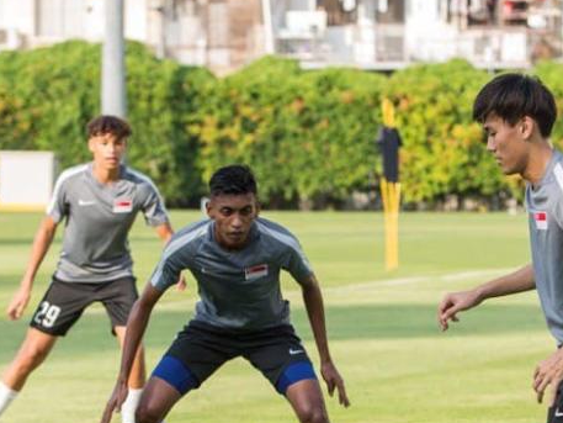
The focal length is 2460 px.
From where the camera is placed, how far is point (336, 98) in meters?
57.3

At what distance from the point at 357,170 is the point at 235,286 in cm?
4541

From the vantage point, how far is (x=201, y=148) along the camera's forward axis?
5854 centimetres

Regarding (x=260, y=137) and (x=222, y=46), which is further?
(x=222, y=46)

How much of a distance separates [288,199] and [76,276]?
43.6m

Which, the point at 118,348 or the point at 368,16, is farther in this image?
the point at 368,16

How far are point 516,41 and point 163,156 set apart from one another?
16.0m

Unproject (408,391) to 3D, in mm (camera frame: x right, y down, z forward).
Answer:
(959, 1359, 18570)

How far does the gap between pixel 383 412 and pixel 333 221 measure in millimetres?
33559

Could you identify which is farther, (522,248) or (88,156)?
(88,156)

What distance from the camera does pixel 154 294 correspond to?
11663 millimetres

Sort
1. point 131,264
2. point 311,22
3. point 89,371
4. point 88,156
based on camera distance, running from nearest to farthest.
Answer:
point 131,264, point 89,371, point 88,156, point 311,22

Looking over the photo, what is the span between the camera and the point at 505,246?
3924 cm

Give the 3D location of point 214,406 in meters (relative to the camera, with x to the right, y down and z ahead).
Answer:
(-0.48, 1.41, 17.84)

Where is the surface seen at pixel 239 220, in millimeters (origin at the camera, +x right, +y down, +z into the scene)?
(-194, 40, 11420)

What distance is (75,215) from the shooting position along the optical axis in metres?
15.7

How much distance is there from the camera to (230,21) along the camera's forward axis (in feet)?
247

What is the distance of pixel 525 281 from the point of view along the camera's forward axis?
31.5ft

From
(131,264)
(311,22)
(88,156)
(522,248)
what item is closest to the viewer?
(131,264)

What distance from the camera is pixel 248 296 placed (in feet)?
39.3

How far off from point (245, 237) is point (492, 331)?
12.6 metres

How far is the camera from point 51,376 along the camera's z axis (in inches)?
777

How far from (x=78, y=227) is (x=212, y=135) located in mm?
42780
